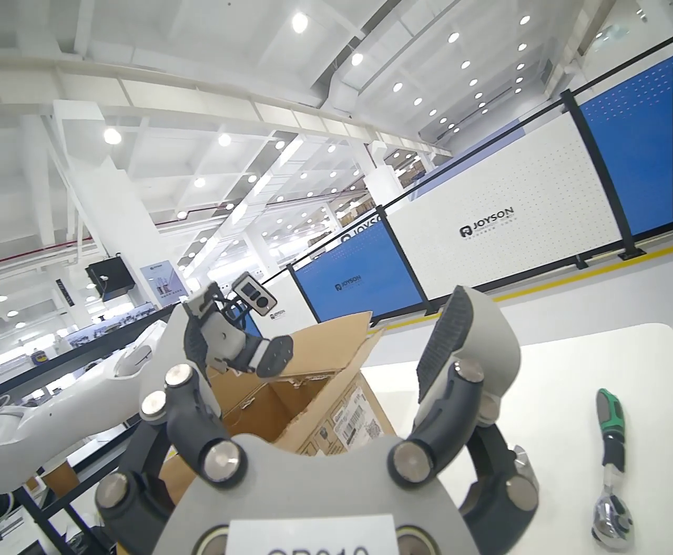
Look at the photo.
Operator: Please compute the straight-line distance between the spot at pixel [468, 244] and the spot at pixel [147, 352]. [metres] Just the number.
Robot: 2.4
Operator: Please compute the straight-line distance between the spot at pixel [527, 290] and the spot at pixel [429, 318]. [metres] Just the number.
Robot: 0.8
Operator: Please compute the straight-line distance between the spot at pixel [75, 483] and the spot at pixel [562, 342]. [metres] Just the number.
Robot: 1.2
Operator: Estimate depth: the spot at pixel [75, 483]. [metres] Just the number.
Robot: 0.6
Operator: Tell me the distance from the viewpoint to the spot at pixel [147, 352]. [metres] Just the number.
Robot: 0.4
